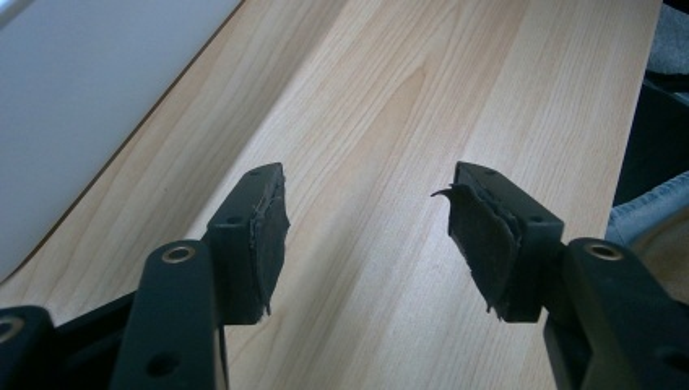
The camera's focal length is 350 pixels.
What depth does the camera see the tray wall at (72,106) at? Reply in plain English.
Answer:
Somewhere near 145 mm.
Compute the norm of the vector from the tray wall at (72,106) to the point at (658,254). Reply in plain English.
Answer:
approx 345 mm
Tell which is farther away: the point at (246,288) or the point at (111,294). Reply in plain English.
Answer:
The point at (111,294) is deeper.
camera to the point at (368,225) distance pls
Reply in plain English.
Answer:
The camera is 161 mm from the point at (368,225).
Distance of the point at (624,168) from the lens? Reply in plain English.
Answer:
It's roughly 287 mm from the lens.
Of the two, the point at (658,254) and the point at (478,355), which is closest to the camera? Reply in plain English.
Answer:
The nearer one is the point at (478,355).
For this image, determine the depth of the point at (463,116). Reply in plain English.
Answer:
Roughly 186 mm from the viewpoint.
